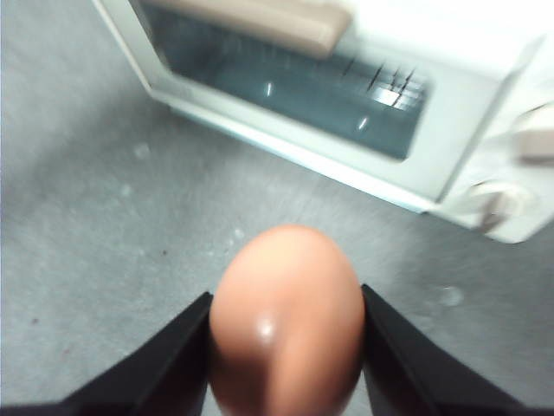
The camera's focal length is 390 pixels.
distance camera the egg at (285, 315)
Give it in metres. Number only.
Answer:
0.088
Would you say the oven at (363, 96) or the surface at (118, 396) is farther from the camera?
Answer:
oven at (363, 96)
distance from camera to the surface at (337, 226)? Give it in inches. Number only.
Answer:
13.8
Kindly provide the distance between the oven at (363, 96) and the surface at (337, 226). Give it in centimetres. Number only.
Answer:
13.0
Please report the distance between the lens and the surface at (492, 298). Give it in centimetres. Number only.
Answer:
31.1
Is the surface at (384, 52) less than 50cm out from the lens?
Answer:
Yep.
